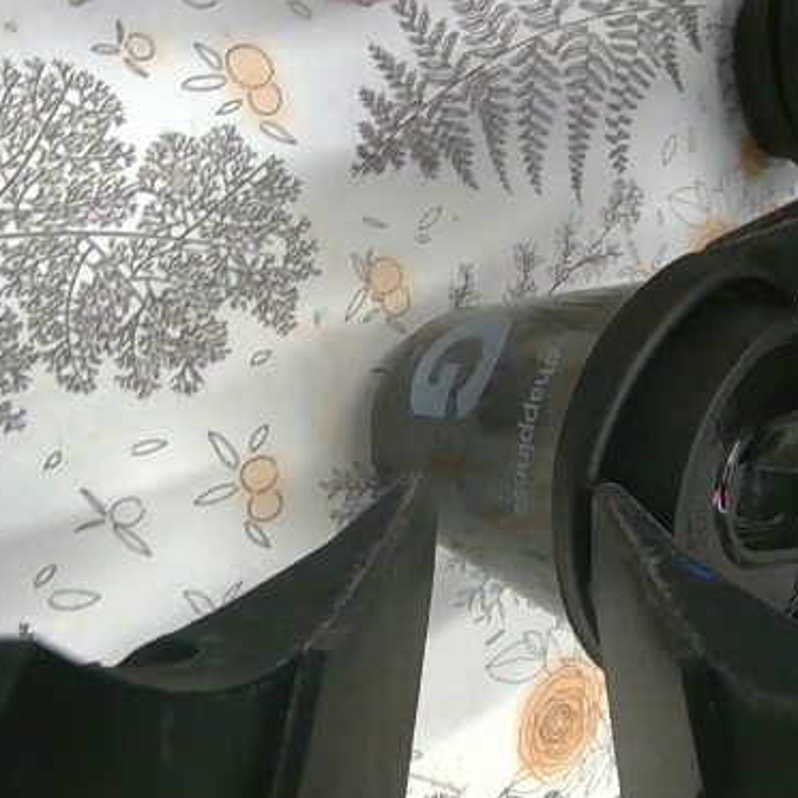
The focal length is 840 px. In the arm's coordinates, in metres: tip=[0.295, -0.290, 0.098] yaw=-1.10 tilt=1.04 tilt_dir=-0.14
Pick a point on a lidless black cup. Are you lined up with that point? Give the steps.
Lidless black cup: pixel (646, 387)
Going straight down, the gripper lands at: (509, 502)
Gap right in the picture: about 0.016 m
Gap up in the picture: about 0.021 m
Picture right, in the arm's axes = (cos(yaw), sin(yaw)) = (cos(-1.10), sin(-1.10)) = (0.454, -0.891)
Picture up, in the arm's axes = (-sin(yaw), cos(yaw)) = (0.891, 0.454)
Move = gap right * picture right + gap up * picture up = 0.016 * (0.454, -0.891) + 0.021 * (0.891, 0.454) = (0.026, -0.005) m
New position = tip + move = (0.295, -0.290) + (0.026, -0.005) = (0.321, -0.295) m
Length of the move = sqrt(0.026^2 + (-0.005)^2) = 0.026 m
Lined up (within 0.02 m)? 0.026 >= 0.02, so no
